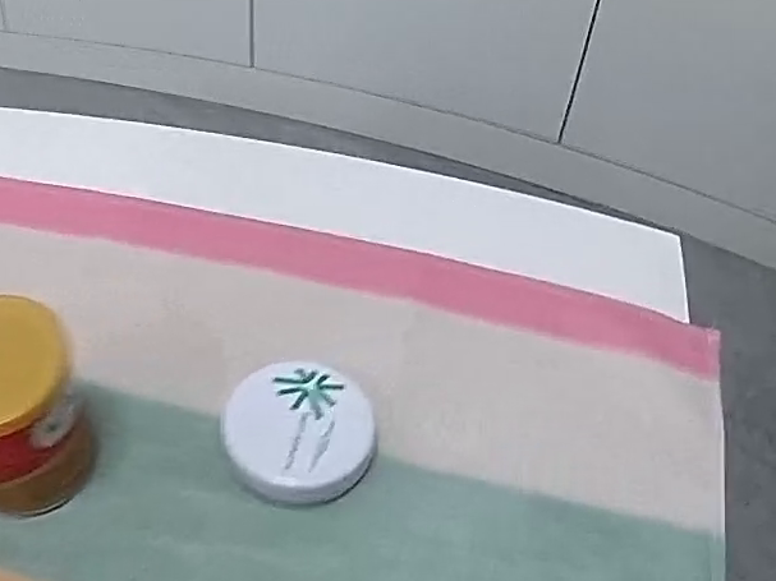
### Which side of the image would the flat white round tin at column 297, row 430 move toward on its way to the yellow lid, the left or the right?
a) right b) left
b) left

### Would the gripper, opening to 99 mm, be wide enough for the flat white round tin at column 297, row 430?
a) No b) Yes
b) Yes

